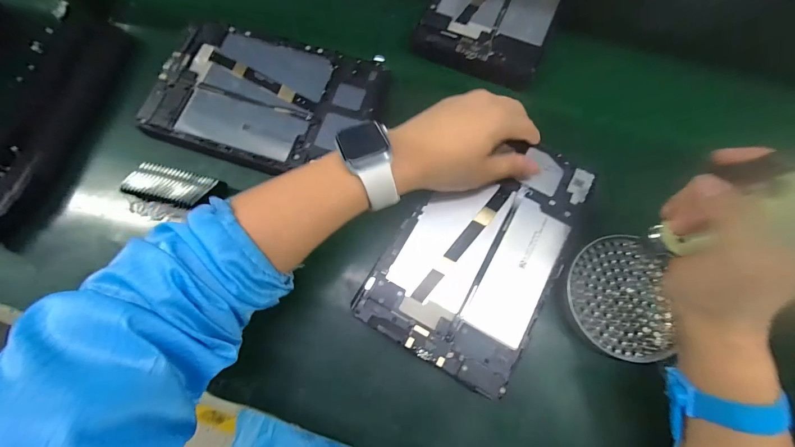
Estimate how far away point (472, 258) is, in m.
0.324
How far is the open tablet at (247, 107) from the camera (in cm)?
37.2
